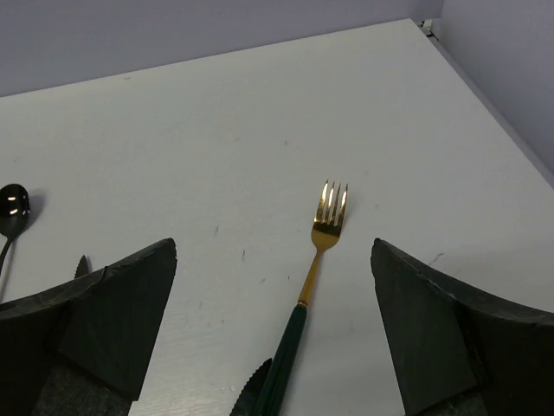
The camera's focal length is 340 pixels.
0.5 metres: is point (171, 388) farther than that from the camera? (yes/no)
no
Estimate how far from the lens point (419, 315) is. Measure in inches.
about 3.8 inches
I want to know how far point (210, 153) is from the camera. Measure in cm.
about 34.6 centimetres
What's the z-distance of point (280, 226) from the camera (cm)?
about 28.5 centimetres
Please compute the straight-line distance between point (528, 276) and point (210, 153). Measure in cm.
about 28.9 centimetres
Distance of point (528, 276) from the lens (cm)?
about 23.8 centimetres
